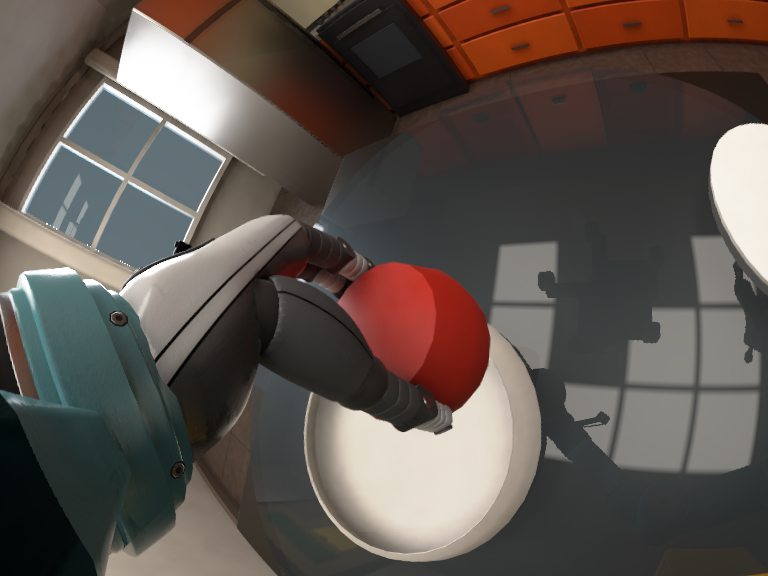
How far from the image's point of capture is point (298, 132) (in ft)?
5.15

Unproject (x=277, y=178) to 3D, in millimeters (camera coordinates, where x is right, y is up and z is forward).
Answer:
(-780, 802, 2094)

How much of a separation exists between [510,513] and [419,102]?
7.567ft

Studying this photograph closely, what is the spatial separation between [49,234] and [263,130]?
1.83 m

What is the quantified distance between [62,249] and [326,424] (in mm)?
2489

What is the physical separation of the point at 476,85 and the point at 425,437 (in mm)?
2148

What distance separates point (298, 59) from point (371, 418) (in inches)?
75.91

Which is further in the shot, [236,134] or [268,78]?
[236,134]

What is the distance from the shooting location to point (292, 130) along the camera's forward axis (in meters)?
1.56

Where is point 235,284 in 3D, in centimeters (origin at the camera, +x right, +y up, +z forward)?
(-3.7, 0.1, 7.2)

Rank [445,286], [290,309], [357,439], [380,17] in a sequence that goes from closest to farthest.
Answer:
[290,309], [445,286], [357,439], [380,17]

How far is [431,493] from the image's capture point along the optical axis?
311 millimetres

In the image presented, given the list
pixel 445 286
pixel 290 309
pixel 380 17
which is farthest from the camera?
pixel 380 17

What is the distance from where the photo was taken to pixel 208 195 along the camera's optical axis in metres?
2.43

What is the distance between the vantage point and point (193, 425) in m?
0.05

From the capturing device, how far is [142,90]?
1.25m

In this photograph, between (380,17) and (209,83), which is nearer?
(209,83)

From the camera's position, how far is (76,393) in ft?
0.09

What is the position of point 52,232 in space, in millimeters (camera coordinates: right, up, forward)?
(-2432, 407, 1319)

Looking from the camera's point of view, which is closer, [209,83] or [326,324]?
[326,324]

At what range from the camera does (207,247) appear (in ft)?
0.27

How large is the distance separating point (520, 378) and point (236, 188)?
3.11m

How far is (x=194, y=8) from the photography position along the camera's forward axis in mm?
924
